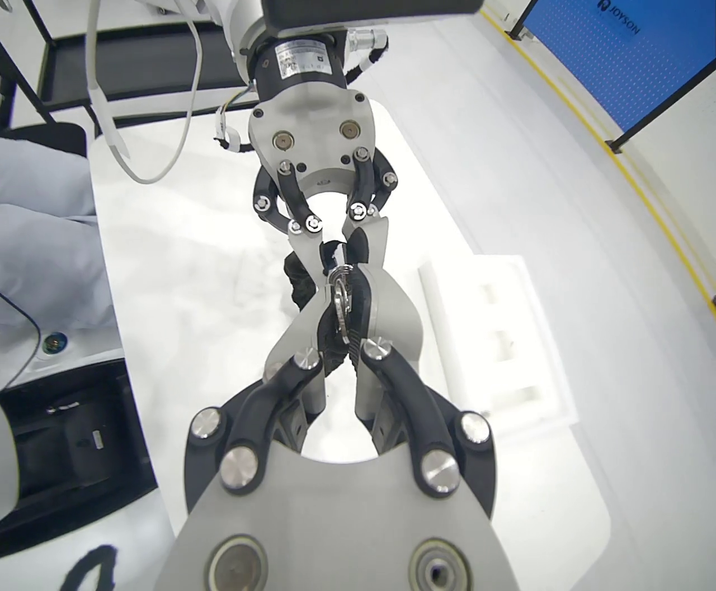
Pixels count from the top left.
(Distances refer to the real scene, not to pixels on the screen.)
* **est. distance the point at <618, 169> to the point at <623, 452>:** 84.1 inches
* **the point at <139, 111> distance to camera:** 44.6 inches
* **the point at <618, 169> observed depth:** 76.7 inches
* **the point at <623, 452> depth estimate:** 43.6 inches
* **depth to the point at <282, 511>:** 2.1 inches
